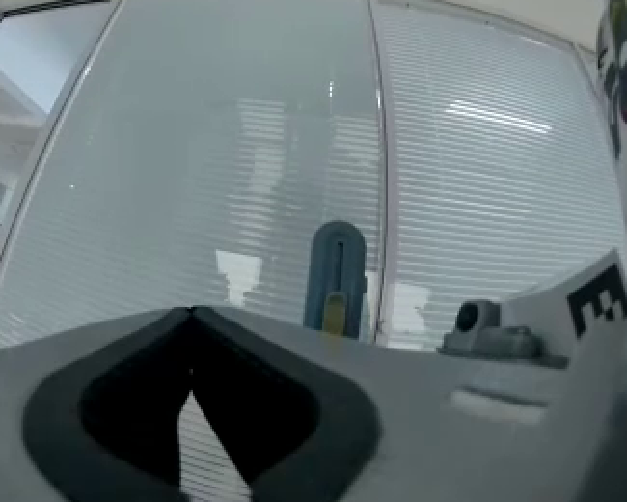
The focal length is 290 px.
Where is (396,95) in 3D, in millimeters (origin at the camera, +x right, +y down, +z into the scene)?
(307, -490, 932)

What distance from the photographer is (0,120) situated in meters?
1.782

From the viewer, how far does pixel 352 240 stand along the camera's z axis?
6.64 inches

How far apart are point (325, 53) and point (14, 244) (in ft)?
4.142

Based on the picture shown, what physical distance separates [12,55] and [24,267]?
5.843ft

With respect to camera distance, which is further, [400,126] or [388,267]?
[400,126]

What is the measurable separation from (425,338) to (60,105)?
1397 millimetres

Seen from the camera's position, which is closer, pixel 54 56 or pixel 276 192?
pixel 276 192

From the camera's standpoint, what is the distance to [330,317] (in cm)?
15.8

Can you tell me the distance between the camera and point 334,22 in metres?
0.948

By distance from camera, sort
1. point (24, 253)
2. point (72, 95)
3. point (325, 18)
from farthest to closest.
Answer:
point (325, 18)
point (72, 95)
point (24, 253)

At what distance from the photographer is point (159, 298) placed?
0.696 m

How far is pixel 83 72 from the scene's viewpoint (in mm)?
720

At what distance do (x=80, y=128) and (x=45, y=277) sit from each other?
0.524 meters

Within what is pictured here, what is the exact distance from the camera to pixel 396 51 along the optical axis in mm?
971

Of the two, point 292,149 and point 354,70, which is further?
point 354,70

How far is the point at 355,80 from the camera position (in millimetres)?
912

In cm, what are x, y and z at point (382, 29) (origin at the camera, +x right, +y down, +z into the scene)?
(33.7, -80.7, 98.0)

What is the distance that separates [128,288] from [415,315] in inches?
29.88

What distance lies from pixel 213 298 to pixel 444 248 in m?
0.644

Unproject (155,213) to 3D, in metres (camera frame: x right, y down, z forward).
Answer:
(-0.428, -0.091, 0.721)

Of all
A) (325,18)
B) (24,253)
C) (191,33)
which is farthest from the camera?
(325,18)

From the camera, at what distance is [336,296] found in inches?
6.30
